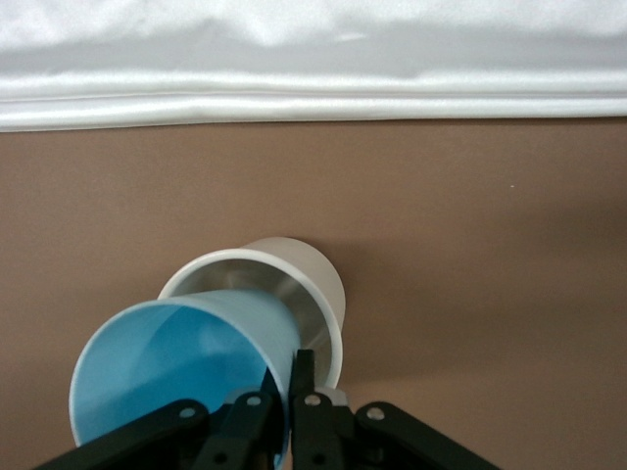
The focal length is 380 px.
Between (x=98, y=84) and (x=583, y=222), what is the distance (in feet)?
1.050

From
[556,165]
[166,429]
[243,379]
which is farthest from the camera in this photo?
[556,165]

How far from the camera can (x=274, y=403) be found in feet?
0.405

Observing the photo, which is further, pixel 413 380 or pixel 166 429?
pixel 413 380

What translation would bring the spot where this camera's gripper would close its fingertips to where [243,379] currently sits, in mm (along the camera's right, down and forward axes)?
(-29, 12, 37)

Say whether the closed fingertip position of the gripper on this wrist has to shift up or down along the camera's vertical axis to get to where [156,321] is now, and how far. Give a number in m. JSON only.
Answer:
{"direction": "up", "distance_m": 0.025}

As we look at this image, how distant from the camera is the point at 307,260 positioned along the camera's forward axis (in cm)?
20.7

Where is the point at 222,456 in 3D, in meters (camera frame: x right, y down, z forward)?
(-0.021, 0.050, 0.086)

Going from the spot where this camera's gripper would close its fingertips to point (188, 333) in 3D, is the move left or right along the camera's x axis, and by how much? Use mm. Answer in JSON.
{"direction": "left", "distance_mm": 54}

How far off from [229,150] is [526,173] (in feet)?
0.609

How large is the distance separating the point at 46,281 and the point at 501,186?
0.326 metres

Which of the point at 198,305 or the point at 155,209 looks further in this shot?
the point at 155,209

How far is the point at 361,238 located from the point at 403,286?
0.041m

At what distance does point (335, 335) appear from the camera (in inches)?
7.28

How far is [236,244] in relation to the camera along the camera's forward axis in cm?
25.8

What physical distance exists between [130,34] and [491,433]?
35.4 cm

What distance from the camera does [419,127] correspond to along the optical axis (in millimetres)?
231

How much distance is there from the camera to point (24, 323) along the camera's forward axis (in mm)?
291

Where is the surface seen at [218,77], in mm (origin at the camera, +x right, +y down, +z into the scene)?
(-61, -102, 238)

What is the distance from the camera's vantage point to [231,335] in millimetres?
202

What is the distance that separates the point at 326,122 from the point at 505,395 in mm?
209

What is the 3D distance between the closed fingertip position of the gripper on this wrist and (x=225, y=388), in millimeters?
51

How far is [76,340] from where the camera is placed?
0.286m

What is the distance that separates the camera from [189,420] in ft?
0.349

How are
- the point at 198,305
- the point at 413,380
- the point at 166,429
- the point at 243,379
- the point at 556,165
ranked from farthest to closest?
the point at 413,380, the point at 556,165, the point at 243,379, the point at 198,305, the point at 166,429

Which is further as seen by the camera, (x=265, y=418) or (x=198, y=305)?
(x=198, y=305)

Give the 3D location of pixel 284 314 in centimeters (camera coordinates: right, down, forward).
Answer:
(-1.6, 3.8, 19.1)
